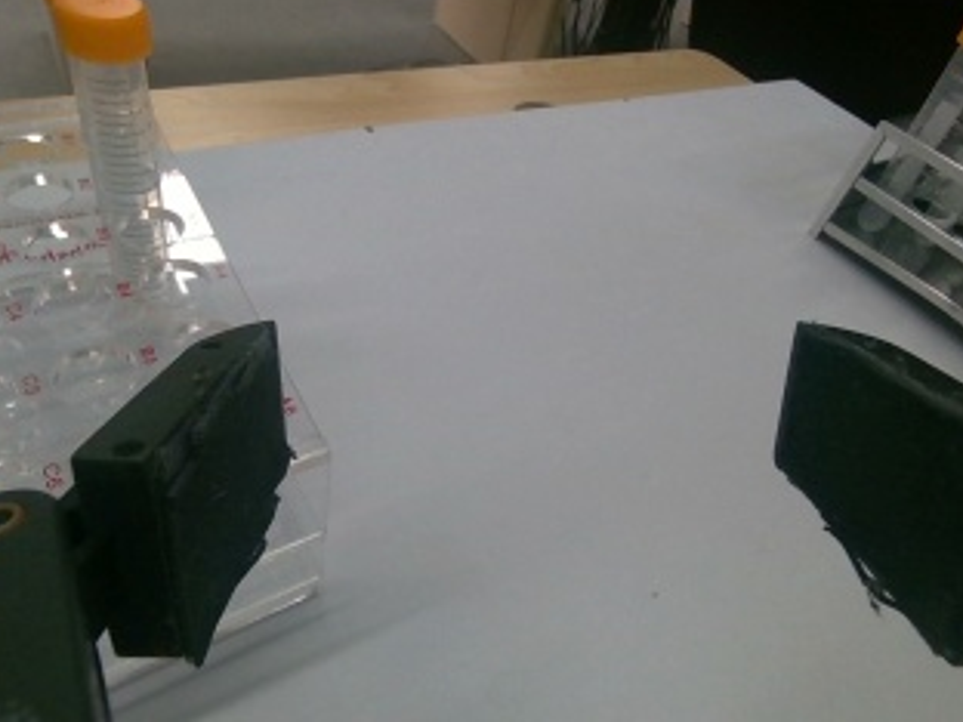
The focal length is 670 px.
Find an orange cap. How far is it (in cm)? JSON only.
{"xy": [100, 16], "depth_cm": 15.8}
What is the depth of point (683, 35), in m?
1.492
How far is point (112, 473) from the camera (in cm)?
6.3
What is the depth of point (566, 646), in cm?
19.8
